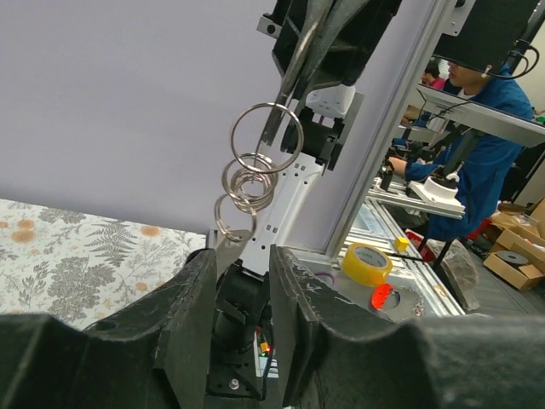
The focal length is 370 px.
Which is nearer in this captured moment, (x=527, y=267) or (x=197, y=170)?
(x=197, y=170)

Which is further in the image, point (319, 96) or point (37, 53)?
point (37, 53)

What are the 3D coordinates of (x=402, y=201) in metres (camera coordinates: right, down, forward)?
(0.453, -0.010, 1.318)

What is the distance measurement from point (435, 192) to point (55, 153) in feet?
4.034

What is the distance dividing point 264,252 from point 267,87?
1.150 feet

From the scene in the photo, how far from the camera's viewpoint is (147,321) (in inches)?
2.76

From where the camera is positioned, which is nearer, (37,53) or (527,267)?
(37,53)

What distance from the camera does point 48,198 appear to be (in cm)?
75.5

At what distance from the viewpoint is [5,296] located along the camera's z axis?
0.526m

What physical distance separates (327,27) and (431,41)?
59.7cm

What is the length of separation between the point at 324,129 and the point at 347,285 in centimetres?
40.2

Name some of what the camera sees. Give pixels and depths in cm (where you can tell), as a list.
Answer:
- tabletop (11,248): 61.2 cm
- key (229,246)

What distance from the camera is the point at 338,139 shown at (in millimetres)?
551

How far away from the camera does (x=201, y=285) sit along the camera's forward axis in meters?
0.099

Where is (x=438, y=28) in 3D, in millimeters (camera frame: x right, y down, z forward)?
(296, -316, 678)

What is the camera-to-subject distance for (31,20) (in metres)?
0.601

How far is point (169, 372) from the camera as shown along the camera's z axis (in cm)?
5.9

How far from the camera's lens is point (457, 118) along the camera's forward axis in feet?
3.107
